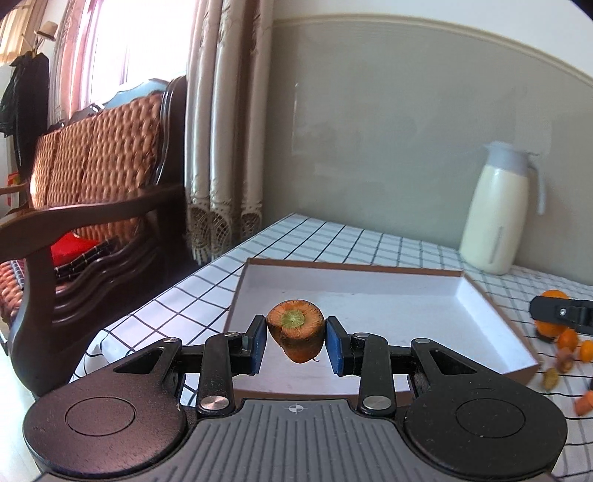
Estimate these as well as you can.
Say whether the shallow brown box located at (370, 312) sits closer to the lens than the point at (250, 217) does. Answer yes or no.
yes
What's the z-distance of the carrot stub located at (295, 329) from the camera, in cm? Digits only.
13.8
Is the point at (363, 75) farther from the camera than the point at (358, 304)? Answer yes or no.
yes
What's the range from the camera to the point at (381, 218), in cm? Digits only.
65.7
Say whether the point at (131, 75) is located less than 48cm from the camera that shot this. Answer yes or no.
no
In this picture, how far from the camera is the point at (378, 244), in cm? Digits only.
57.6
